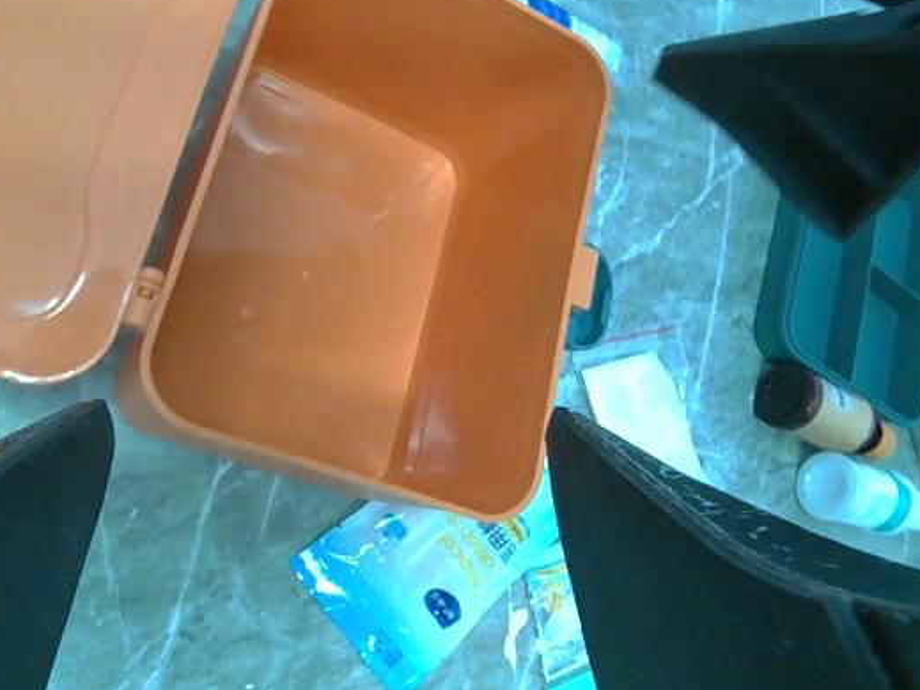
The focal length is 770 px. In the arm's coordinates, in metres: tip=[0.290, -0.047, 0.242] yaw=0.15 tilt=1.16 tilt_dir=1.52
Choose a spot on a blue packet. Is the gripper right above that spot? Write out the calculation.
Blue packet: pixel (408, 568)
Spot straight below the gripper: (140, 472)
Error right in the image ~ 0.138 m
Error up in the image ~ -0.045 m
Image right, in the arm's axes = (cos(yaw), sin(yaw)) = (cos(0.15), sin(0.15)) = (0.989, 0.149)
Image up, in the arm's axes = (-sin(yaw), cos(yaw)) = (-0.149, 0.989)
Move = error right * image right + error up * image up = 0.138 * (0.989, 0.149) + (-0.045) * (-0.149, 0.989) = (0.143, -0.024) m
Goal = tip + move = (0.290, -0.047) + (0.143, -0.024) = (0.433, -0.071) m
Distance to move = sqrt(0.143**2 + (-0.024)**2) = 0.145 m
Lined up (within 0.02 m)? 0.145 >= 0.02, so no
